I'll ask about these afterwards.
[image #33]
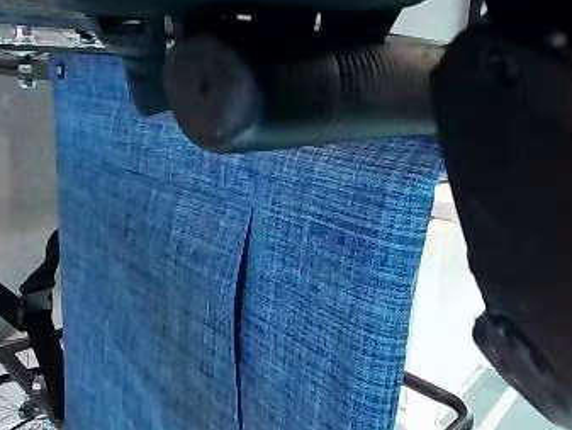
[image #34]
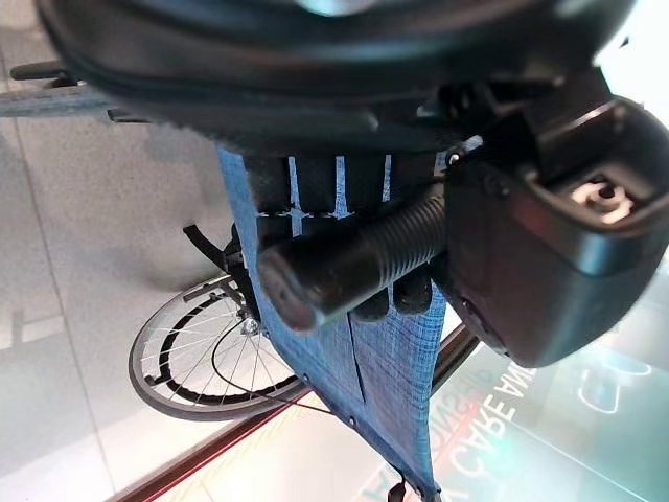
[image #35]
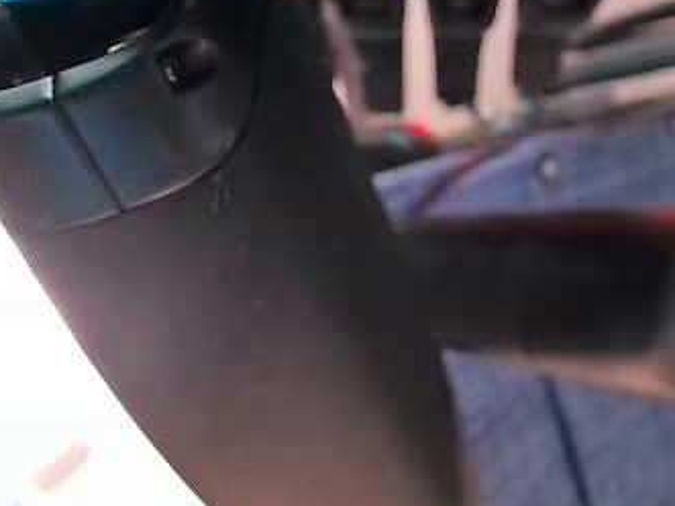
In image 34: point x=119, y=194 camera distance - 68.3 centimeters.
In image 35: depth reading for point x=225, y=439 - 7.4 centimeters.
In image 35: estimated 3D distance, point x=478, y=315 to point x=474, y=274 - 0.8 centimeters.
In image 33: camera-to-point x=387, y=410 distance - 24.7 centimeters.
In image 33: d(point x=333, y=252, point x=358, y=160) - 4.6 centimeters.
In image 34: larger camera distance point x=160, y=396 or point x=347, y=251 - Point x=160, y=396.
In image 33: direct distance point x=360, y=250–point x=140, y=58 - 14.9 centimeters.
